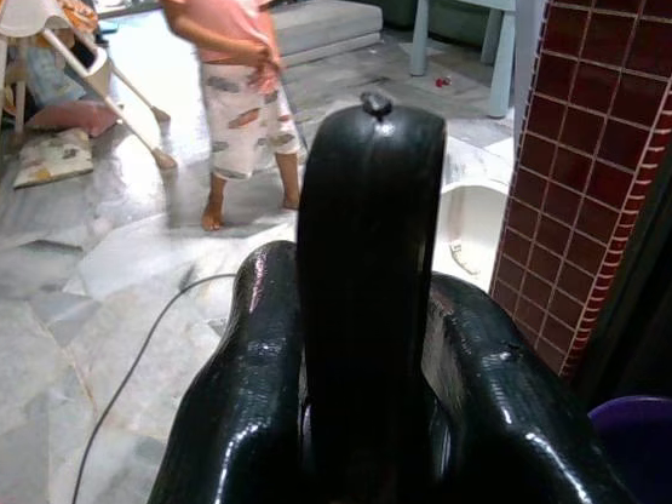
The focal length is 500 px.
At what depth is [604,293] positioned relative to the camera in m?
0.642

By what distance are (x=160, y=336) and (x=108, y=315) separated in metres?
0.165

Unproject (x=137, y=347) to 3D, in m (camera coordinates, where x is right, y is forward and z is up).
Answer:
(-0.454, 1.109, -0.217)

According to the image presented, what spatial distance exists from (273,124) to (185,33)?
1.034ft

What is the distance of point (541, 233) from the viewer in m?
0.678

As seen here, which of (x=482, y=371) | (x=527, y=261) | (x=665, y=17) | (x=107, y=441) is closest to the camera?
(x=482, y=371)

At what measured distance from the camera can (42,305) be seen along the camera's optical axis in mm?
1222

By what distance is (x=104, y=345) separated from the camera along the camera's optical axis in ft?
3.650

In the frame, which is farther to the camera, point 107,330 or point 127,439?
point 107,330

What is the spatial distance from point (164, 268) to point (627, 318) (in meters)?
1.076

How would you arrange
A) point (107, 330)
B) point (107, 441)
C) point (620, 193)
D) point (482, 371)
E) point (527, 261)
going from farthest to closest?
point (107, 330) > point (107, 441) > point (527, 261) > point (620, 193) > point (482, 371)

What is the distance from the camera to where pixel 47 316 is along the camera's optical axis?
3.908ft

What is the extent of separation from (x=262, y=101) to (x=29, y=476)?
38.32 inches

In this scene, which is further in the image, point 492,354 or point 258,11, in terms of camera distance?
point 258,11

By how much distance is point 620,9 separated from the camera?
1.623ft

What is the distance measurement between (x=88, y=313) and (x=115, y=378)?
23.7 centimetres

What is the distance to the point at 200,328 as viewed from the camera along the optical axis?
114.4 centimetres

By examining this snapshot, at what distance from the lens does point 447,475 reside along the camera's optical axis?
0.206ft

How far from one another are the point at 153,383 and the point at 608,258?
34.79 inches

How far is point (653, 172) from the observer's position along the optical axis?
53.6 centimetres

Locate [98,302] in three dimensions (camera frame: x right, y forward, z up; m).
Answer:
(-0.600, 1.226, -0.127)

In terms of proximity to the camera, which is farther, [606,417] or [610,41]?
[606,417]

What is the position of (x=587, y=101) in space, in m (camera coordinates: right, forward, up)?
(0.285, 0.556, 0.171)
